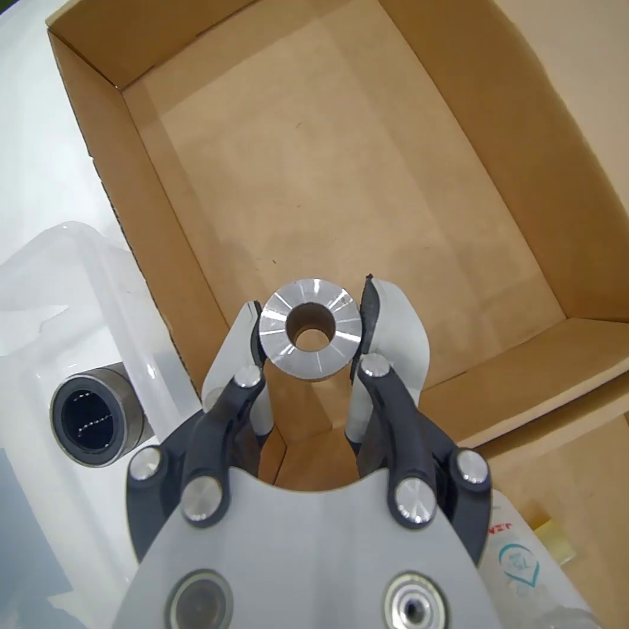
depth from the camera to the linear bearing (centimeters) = 16.3
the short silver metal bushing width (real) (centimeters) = 3.8
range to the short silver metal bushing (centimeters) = 10.8
